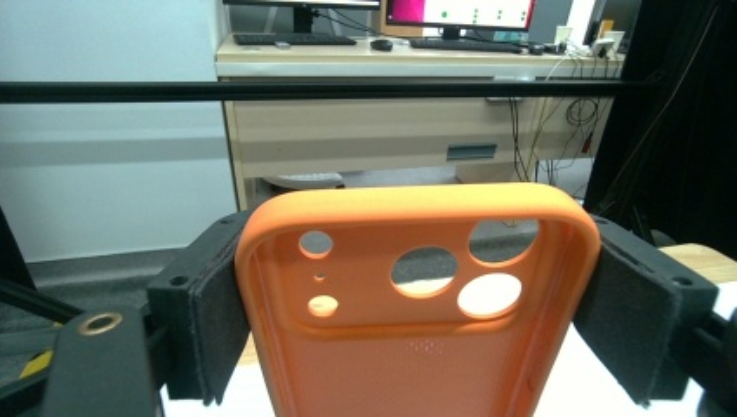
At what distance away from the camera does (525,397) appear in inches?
3.76

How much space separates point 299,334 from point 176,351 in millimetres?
28

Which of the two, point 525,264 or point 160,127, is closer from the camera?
point 525,264

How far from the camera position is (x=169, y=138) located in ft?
3.941

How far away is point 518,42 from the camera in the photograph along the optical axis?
1668 mm

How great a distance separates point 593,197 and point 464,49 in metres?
0.752

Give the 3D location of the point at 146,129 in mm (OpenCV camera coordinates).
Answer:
(-697, -247, 1172)

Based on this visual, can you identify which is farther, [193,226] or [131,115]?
[193,226]

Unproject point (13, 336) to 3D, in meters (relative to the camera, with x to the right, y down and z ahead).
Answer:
(-1.097, 0.394, 1.155)

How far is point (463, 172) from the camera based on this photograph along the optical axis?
2123 mm

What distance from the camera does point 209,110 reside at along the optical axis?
119.1 cm

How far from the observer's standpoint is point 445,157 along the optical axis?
153.4 cm

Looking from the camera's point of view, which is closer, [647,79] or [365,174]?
[647,79]

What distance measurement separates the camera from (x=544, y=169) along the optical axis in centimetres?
170.2

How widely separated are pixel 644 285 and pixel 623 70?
4.770ft

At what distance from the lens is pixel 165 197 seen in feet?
4.246

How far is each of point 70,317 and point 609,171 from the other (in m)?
1.812
